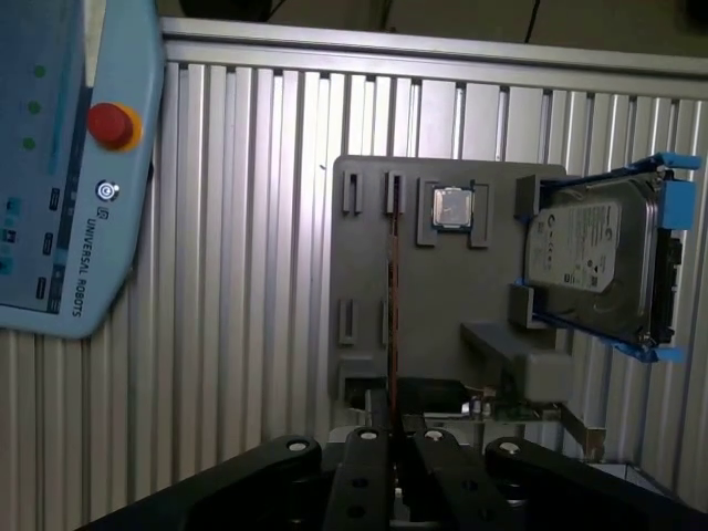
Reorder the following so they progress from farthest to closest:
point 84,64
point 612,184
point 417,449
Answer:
point 84,64, point 612,184, point 417,449

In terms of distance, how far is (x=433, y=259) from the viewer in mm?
382

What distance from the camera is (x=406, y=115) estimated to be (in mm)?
378

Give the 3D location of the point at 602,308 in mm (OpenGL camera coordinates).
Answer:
(160, -24, -280)

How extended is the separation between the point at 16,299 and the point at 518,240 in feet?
1.379

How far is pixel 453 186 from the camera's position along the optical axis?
14.52 inches

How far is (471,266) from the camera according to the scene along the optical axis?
15.13 inches

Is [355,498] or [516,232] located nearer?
[355,498]

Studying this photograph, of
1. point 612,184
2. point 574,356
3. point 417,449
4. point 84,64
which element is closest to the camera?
point 417,449

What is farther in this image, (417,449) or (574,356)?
(574,356)

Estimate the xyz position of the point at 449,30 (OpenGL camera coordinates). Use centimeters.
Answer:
(25.5, 64.3, -116.3)

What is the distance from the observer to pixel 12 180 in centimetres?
33.9

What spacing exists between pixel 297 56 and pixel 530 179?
220mm

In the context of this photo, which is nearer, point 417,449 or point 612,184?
point 417,449

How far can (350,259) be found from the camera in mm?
380

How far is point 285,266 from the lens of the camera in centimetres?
38.3

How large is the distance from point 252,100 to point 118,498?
376mm

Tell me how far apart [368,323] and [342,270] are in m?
0.052

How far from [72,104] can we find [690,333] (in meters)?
0.574

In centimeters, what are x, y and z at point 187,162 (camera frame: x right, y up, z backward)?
(-14.3, 9.2, -37.1)

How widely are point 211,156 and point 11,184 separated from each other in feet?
0.504

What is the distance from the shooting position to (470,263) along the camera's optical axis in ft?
1.260

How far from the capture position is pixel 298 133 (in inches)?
14.74
